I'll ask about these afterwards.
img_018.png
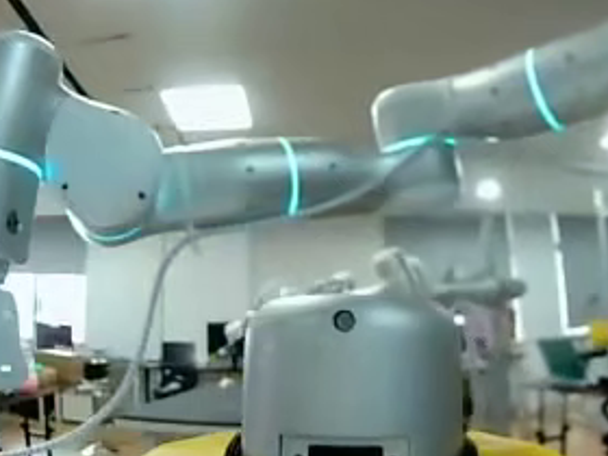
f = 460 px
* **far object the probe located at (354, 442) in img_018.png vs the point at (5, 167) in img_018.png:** The point at (5, 167) in img_018.png.
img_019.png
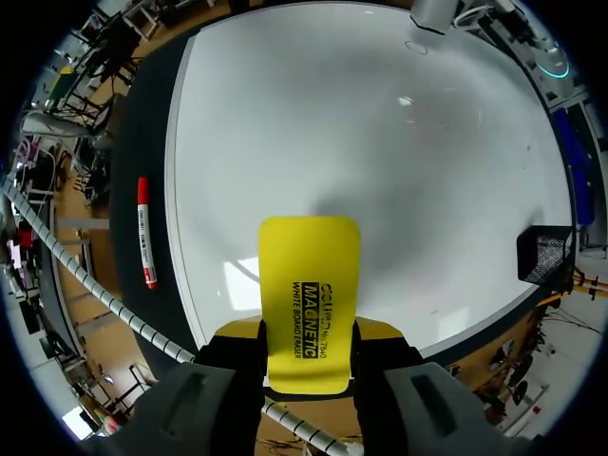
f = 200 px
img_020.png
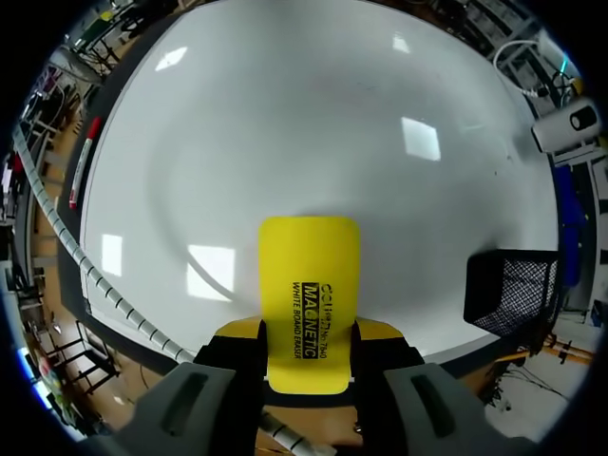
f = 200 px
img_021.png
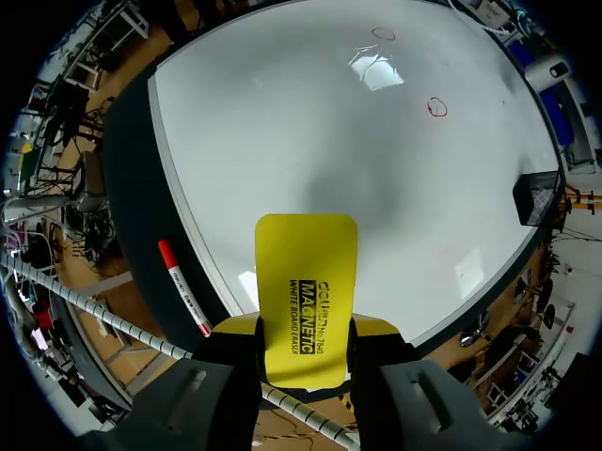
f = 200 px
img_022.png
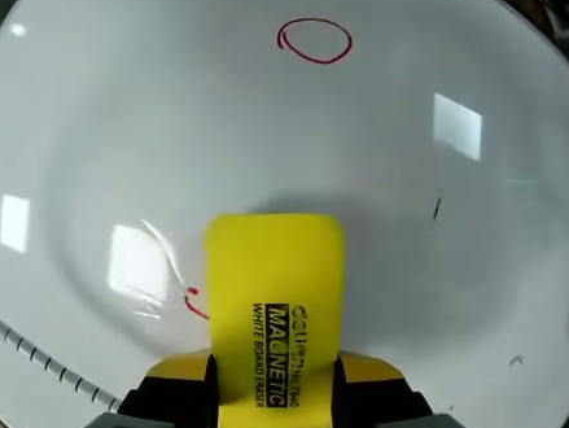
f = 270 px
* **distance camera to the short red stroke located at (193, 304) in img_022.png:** 12.8 cm.
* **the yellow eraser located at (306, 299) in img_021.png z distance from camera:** 8.7 cm.
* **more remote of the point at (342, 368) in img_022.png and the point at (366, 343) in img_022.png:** The point at (366, 343) in img_022.png.
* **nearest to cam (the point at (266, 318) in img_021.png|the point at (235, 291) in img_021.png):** The point at (266, 318) in img_021.png.
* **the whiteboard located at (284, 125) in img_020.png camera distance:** 14.7 cm.
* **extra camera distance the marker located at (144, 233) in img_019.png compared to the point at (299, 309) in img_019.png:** 9.7 cm.
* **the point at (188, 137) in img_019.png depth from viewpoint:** 18.5 cm.
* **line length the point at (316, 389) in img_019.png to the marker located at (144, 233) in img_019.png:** 24.5 cm.
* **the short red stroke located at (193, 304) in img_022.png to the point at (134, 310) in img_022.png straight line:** 3.7 cm.
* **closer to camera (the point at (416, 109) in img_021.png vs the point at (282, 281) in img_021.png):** The point at (282, 281) in img_021.png.
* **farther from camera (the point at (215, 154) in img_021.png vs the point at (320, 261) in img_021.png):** The point at (215, 154) in img_021.png.
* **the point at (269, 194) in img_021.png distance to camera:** 19.6 cm.
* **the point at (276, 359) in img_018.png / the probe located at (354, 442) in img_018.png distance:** 2.2 cm.
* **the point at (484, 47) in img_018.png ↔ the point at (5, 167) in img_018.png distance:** 278.6 cm.
